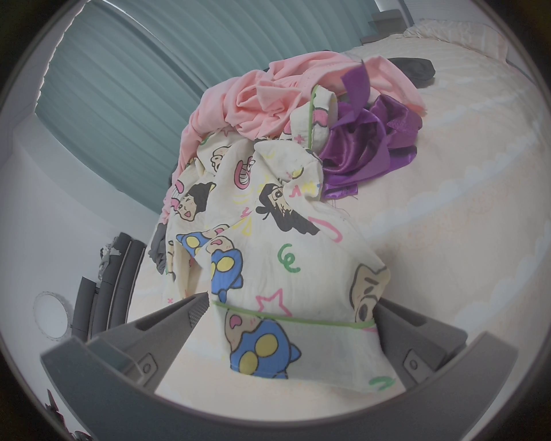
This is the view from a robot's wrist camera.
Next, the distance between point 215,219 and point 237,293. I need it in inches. I get 2.7 inches.
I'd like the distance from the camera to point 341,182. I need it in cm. Roughly 9.8 centimetres from the viewpoint.
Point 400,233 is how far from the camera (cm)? Close to 7.6 centimetres.
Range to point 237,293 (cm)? 8.3 centimetres.
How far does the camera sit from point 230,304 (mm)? About 81 millimetres from the camera.
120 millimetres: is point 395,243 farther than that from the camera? No
